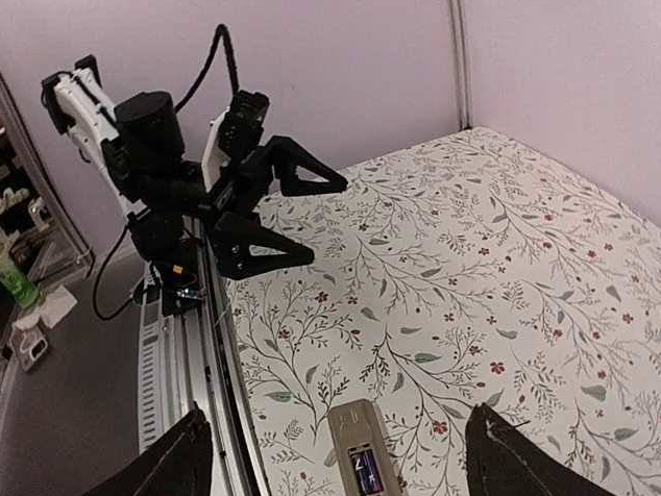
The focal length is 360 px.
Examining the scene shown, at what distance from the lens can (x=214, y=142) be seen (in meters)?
0.264

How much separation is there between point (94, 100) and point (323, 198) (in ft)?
1.519

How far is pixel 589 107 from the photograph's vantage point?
510mm

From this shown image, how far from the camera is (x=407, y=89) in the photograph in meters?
0.799

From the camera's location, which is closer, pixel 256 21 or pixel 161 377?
pixel 161 377

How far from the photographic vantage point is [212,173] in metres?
0.287

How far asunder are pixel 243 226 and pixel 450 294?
0.995 feet

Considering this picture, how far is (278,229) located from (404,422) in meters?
0.424

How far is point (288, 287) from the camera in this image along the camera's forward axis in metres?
0.531

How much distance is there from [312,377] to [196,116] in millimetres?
568

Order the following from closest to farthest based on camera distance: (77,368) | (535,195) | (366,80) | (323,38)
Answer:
1. (77,368)
2. (535,195)
3. (323,38)
4. (366,80)

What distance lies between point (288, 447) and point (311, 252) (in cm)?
21.7

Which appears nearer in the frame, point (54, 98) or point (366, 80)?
point (54, 98)

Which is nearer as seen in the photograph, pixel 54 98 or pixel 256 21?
pixel 54 98

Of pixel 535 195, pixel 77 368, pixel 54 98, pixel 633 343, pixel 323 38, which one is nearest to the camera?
pixel 633 343

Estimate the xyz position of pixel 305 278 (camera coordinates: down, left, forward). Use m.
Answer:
(0.046, 0.037, 0.536)

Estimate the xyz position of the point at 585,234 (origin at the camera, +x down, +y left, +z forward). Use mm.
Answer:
(-20, -409, 470)

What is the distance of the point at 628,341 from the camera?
0.318m

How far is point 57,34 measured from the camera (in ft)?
1.525

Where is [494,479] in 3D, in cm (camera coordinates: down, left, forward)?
(6.2, -4.4, 7.4)

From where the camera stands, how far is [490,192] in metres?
0.608

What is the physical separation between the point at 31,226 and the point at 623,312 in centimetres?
163.0

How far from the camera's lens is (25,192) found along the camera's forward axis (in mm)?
874
